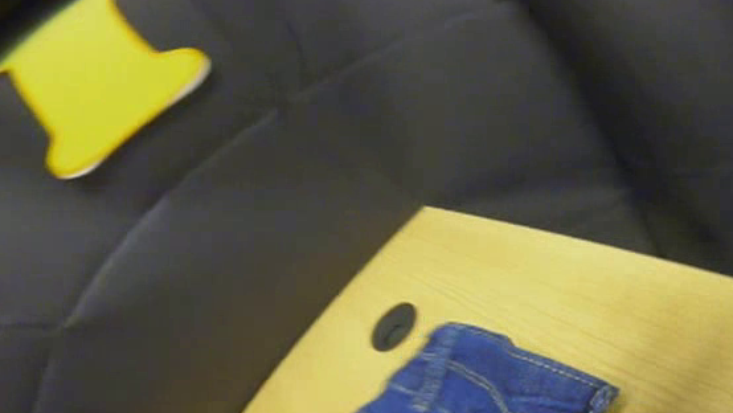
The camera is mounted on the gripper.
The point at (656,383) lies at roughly 14.4cm from the camera.
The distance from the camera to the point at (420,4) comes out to 43.5cm.
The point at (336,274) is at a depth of 46.0cm.
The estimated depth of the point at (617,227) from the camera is 47.3cm.
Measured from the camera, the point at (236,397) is 42.7cm away.
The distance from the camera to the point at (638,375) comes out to 15.4cm.
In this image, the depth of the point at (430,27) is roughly 44.9cm.
